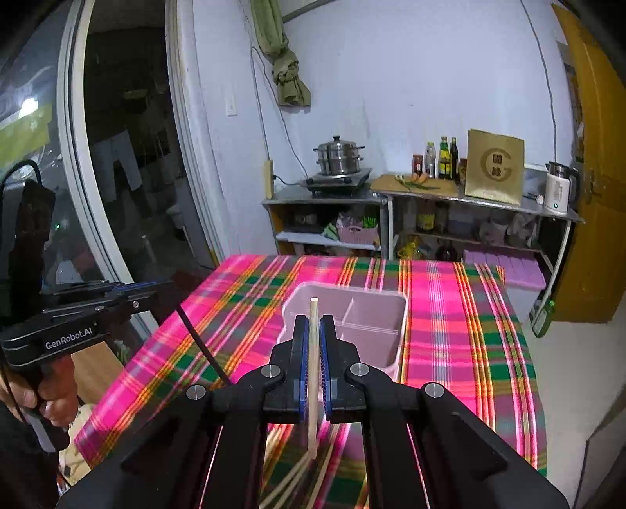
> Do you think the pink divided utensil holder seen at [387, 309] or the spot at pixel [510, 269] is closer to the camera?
The pink divided utensil holder seen at [387, 309].
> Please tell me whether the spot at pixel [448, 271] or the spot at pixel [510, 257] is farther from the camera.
The spot at pixel [510, 257].
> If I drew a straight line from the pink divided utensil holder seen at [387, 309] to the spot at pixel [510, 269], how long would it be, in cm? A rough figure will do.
About 124 centimetres.
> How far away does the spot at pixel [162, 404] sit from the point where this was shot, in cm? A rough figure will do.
About 31 centimetres.
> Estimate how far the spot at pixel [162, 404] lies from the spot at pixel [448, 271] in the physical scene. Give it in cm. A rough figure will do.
About 67 centimetres.
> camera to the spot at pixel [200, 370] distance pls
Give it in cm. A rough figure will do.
About 38 centimetres.
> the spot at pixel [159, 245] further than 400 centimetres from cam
No.
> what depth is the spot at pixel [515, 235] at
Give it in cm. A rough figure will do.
About 106 centimetres.
